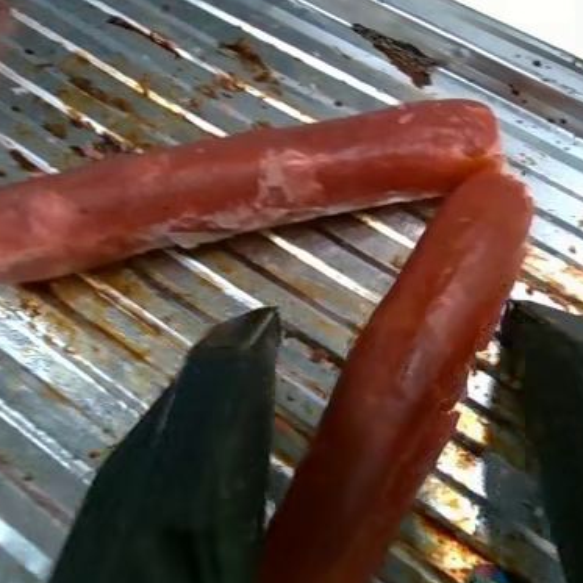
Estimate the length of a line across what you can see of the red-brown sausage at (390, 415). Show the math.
Actual size: about 1.9 cm
Endpoints: (335, 390), (446, 441)
Size in pixels = sqrt((446 - 335)^2 + (441 - 390)^2) = 122 px
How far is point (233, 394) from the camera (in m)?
0.072
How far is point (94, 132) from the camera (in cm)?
12.1
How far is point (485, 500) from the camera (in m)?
0.095
